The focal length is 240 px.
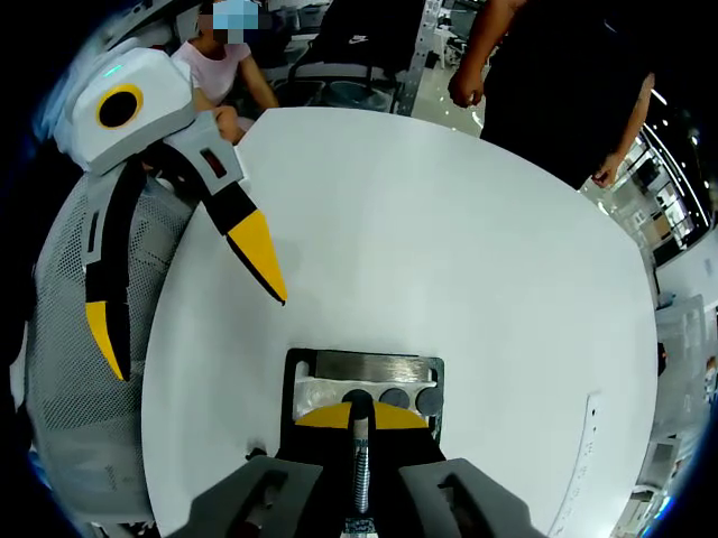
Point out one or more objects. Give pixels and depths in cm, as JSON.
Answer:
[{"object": "dark vise", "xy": [366, 365], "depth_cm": 15.5}, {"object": "stopper", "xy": [356, 396], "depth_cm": 12.1}]

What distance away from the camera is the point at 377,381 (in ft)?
0.50

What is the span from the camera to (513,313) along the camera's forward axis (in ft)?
0.75

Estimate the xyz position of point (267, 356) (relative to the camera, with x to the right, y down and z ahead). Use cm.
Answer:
(-8.3, 6.3, 19.1)

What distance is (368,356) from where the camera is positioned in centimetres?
15.8

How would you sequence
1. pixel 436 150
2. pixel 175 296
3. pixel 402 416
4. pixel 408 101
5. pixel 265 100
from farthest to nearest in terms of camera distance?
pixel 408 101 → pixel 265 100 → pixel 436 150 → pixel 175 296 → pixel 402 416

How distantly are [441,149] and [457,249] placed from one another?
187mm

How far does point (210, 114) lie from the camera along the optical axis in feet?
0.32

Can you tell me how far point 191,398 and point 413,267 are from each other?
26.1cm

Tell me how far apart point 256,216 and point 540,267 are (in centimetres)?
33.2

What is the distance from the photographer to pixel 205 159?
0.10 m

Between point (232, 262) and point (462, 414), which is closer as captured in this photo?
point (462, 414)

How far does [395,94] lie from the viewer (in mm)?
672

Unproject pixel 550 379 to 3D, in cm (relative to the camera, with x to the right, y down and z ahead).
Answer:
(23.0, 11.5, 20.4)

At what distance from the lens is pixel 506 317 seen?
0.740 feet

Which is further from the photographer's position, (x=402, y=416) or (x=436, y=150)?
(x=436, y=150)

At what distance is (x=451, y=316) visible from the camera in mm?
220

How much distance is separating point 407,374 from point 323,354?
0.06m
